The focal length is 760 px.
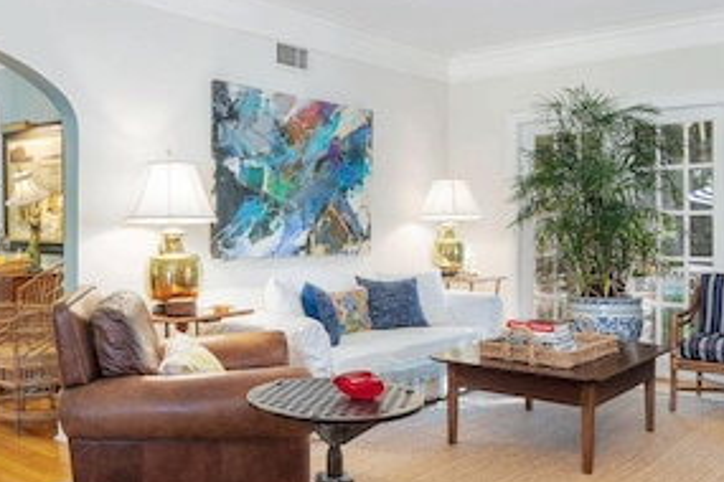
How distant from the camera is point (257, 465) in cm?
279

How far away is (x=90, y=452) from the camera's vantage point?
271 cm

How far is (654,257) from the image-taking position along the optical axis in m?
6.28

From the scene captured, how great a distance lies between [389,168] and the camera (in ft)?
21.2

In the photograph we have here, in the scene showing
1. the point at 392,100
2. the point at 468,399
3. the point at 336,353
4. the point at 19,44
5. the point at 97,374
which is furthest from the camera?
the point at 392,100

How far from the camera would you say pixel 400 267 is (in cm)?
661

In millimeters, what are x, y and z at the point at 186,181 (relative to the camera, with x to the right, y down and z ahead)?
(-1002, -339, 4179)

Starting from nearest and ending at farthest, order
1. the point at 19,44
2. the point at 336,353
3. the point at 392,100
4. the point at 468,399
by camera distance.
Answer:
1. the point at 19,44
2. the point at 336,353
3. the point at 468,399
4. the point at 392,100

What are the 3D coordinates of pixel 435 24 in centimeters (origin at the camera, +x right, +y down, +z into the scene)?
(53, -166, 591)

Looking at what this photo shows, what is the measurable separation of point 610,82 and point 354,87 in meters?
2.05

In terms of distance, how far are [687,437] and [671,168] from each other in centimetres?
238

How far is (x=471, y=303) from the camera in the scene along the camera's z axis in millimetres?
5858

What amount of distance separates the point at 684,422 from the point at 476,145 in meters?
2.97

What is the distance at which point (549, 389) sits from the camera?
4.01 meters

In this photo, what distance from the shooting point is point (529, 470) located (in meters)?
3.88

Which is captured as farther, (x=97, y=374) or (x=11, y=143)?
(x=11, y=143)

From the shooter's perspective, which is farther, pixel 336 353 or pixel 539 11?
pixel 539 11

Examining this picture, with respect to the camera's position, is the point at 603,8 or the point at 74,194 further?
the point at 603,8

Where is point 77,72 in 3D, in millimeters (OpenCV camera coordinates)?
(-1587, -941, 4013)

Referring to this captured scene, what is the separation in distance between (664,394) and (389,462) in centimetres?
289

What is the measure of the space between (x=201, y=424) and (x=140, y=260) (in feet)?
6.36

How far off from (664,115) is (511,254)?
162 cm

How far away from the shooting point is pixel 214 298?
4.83m
